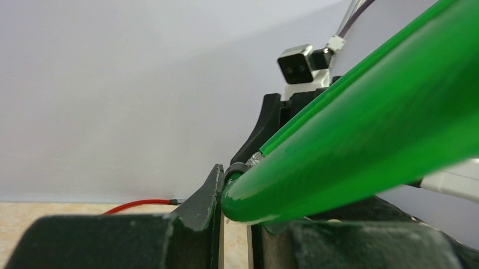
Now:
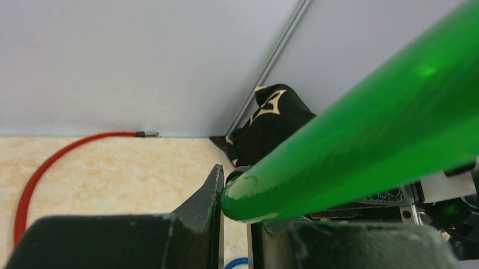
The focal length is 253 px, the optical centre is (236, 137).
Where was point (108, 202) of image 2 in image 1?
hidden
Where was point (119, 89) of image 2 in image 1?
[156, 160]
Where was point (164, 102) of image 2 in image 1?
[195, 171]
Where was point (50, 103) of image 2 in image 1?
[99, 173]
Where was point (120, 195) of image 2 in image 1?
hidden
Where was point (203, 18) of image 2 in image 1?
[228, 97]
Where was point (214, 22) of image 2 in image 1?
[238, 100]
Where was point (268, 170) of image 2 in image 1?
on the gripper
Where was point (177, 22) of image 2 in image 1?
[206, 102]
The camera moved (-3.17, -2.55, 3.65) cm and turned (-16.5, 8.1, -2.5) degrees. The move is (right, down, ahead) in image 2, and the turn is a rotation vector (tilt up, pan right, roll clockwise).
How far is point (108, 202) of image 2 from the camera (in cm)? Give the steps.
Same point in image 1: hidden, so can't triangulate
Estimated depth ≈ 46.2 cm
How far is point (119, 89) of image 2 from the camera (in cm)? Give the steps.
Same point in image 1: (156, 160)
Lens distortion: small
With the camera's turn undone = (156, 160) rotated by (16.5, -8.1, 2.5) degrees = (113, 81)
Shift in y = 81 - 89 = -8 px, too small to triangulate
Estimated depth ≈ 61.4 cm
